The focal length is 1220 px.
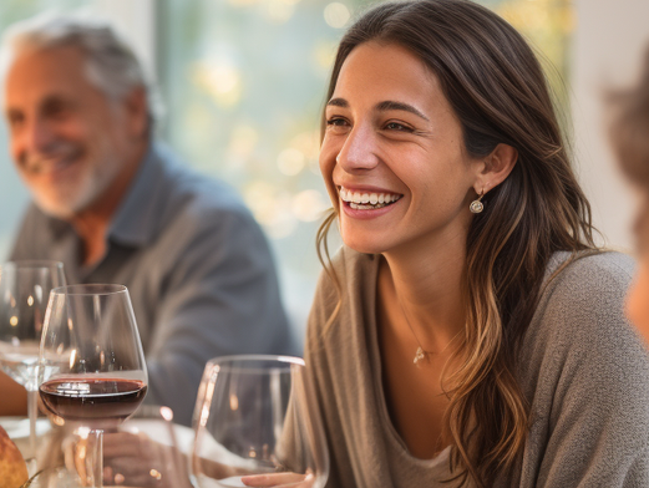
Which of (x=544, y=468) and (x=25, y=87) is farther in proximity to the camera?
(x=25, y=87)

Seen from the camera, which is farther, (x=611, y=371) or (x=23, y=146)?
(x=23, y=146)

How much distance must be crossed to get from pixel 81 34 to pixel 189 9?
1788 mm

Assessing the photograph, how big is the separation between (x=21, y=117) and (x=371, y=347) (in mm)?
1844

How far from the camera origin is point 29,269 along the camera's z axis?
1.61 meters

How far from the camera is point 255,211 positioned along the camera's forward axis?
15.0 feet

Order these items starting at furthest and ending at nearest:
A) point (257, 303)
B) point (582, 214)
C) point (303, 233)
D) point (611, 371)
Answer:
point (303, 233) > point (257, 303) > point (582, 214) > point (611, 371)

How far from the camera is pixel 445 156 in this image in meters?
1.66

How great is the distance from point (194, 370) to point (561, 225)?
1152 mm

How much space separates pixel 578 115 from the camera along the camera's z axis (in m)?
3.00

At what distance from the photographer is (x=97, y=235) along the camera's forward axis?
324 cm

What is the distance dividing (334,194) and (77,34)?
5.48 ft

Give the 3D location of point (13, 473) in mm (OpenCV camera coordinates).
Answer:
(-341, 252, 1317)

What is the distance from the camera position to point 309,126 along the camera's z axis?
14.3 feet

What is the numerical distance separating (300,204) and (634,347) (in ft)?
9.66

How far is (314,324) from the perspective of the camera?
1.89m

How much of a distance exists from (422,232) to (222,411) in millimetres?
747

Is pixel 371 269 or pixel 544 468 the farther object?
pixel 371 269

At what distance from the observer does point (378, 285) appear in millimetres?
1844

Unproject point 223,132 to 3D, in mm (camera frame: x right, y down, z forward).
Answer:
(-392, -432, 4762)

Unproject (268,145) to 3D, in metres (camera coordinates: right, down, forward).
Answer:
(-0.21, -0.37, 4.56)

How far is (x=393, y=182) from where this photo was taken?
1.66m

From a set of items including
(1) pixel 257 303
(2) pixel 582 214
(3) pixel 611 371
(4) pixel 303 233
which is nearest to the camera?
(3) pixel 611 371
